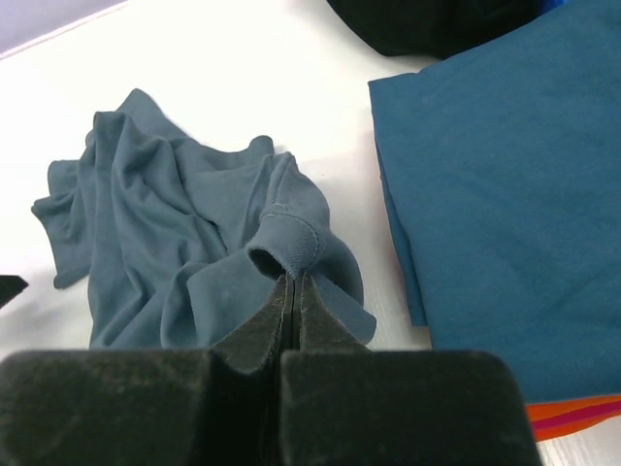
Operator: Between the surface at (62, 194) and the surface at (220, 185), which is at greater depth?
Robot: The surface at (62, 194).
Operator: Say which is more distant from the camera: the surface at (256, 108) or the surface at (409, 32).
Robot: The surface at (256, 108).
Operator: How far would I have to move to get from the surface at (220, 185) to the surface at (62, 194) in a straight line in mm?
Robot: 213 mm.
Operator: How much distance separates the camera from the surface at (425, 229) in mm?
Robot: 240 mm.
Operator: I'm trying to figure out if the surface at (561, 33) or the surface at (123, 68) is closer to the camera. Which?
Robot: The surface at (561, 33).
Operator: Please give distance of the surface at (561, 33) from the surface at (256, 108). Give it in mm.
Robot: 274 mm.
